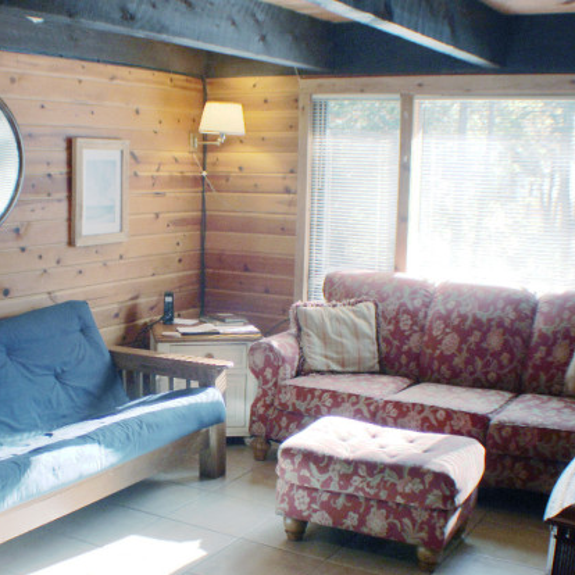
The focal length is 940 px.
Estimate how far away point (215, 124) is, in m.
5.051
